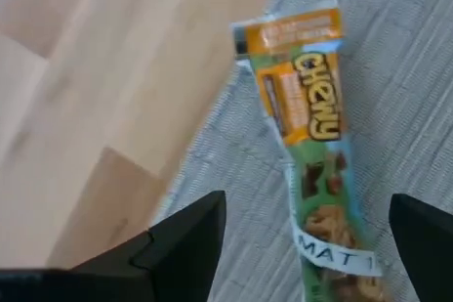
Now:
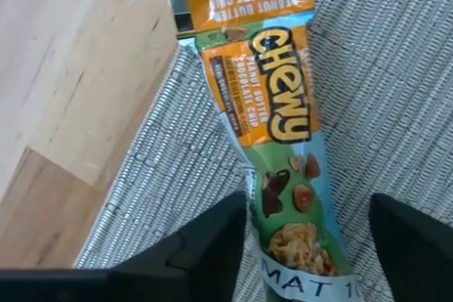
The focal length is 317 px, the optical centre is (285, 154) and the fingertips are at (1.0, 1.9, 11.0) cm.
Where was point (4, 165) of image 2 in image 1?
[85, 162]
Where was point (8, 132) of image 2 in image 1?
[92, 134]
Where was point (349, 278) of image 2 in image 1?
[370, 253]
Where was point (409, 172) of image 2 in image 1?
[420, 169]
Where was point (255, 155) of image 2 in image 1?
[296, 150]
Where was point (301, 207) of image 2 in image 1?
[333, 191]
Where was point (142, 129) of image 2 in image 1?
[199, 131]
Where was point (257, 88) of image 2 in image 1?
[299, 98]
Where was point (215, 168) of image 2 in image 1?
[259, 164]
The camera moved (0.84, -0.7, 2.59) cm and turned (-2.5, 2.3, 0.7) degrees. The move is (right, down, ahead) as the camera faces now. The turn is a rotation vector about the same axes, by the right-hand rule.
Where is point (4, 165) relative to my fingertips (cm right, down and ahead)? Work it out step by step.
In image 1: (85, 162)
Lens distortion: small
Corrected for the turn = (85, 162) rotated by (2.5, -2.3, -0.7) degrees = (67, 151)
Shift in x = 67 - 4 = 63 px
Pixels from centre = 67 - 285 = -218 px
Depth = (focal length * move right - pixels from centre * move ahead) / shift = (317 * 0.84 - (-218) * 2.59) / 63 = (266.28 - (-564.62)) / 63 = 830.9 / 63 = 13.2 cm
Right of the camera: about -11.9 cm
Down from the camera: about 0.5 cm
From the fingertips = (right, down, depth) - fingertips = (-11.9, 0.5, 13.2) - (1.0, 1.9, 11.0) = (-12.9, -1.4, 2.2) cm
Between the fingers? no
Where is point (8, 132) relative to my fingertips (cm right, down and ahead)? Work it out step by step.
In image 1: (92, 134)
Lens distortion: small
Corrected for the turn = (92, 134) rotated by (2.5, -2.3, -0.7) degrees = (73, 122)
Shift in x = 73 - 8 = 65 px
Pixels from centre = 73 - 285 = -212 px
Depth = (focal length * move right - pixels from centre * move ahead) / shift = (317 * 0.84 - (-212) * 2.59) / 65 = (266.28 - (-549.08)) / 65 = 815.36 / 65 = 12.5 cm
Right of the camera: about -11.1 cm
Down from the camera: about -0.9 cm
From the fingertips = (right, down, depth) - fingertips = (-11.1, -0.9, 12.5) - (1.0, 1.9, 11.0) = (-12.1, -2.8, 1.5) cm
Between the fingers? no
